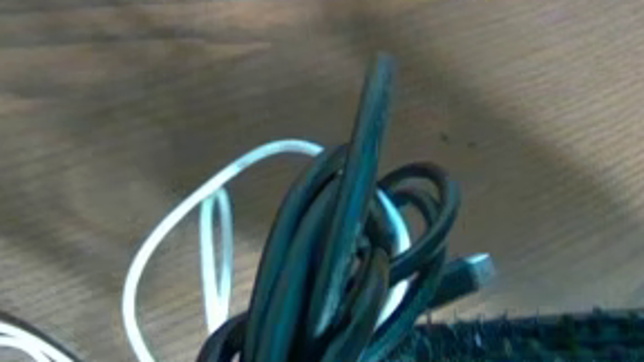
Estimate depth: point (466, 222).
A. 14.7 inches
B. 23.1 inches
A

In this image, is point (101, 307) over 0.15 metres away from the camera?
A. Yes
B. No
A

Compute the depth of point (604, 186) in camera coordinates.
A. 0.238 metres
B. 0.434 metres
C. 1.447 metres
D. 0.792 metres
B

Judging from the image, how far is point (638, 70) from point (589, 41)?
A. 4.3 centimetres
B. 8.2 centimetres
A

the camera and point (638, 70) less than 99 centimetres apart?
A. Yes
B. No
A

